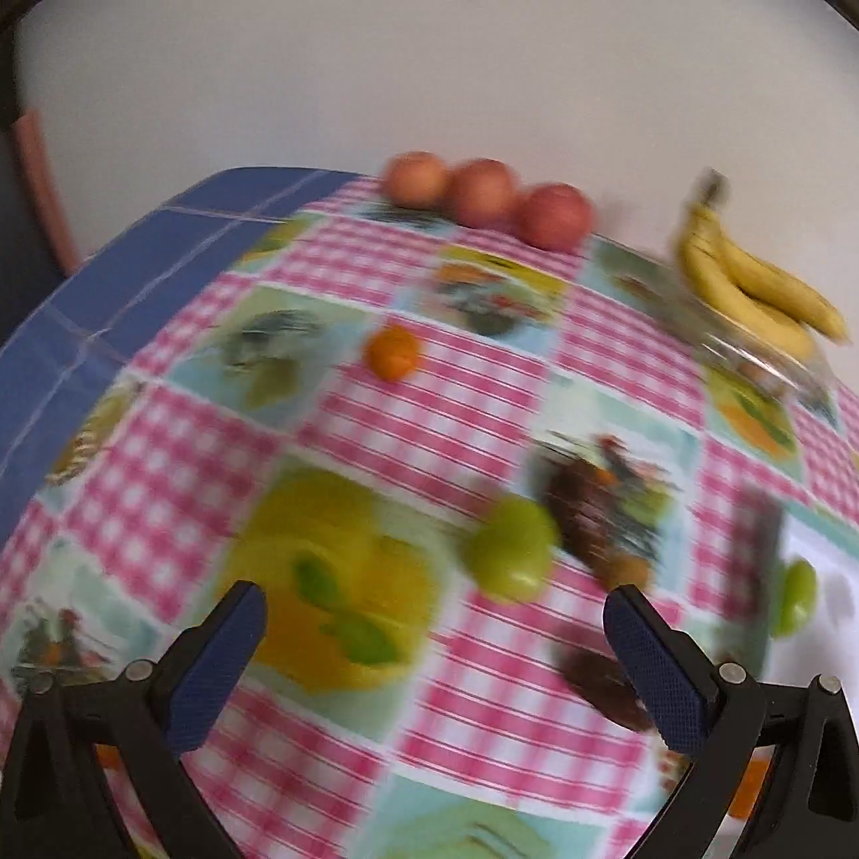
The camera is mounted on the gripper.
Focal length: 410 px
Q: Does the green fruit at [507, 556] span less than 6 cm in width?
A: yes
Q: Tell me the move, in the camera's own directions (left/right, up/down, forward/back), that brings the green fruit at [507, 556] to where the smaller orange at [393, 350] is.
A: left by 5.3 cm; up by 10.3 cm; forward by 6.2 cm
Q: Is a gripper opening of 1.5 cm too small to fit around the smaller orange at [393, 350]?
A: yes
